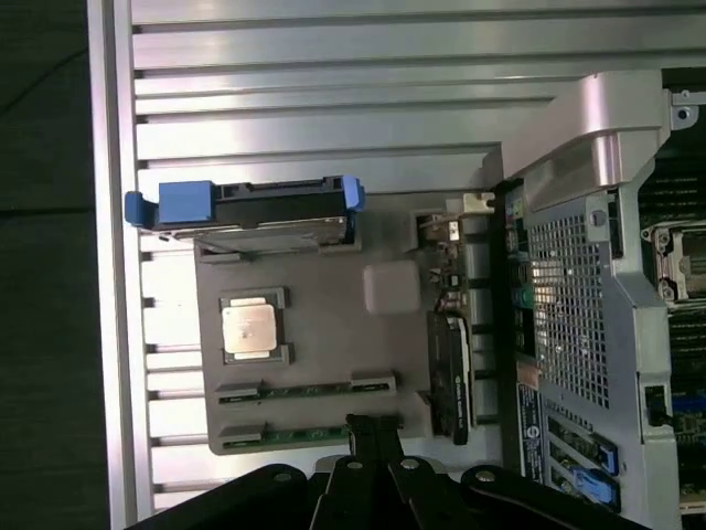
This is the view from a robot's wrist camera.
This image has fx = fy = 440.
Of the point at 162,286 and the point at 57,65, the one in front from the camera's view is the point at 162,286.
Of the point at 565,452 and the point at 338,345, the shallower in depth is the point at 565,452.
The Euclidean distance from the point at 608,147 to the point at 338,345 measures 240 mm.
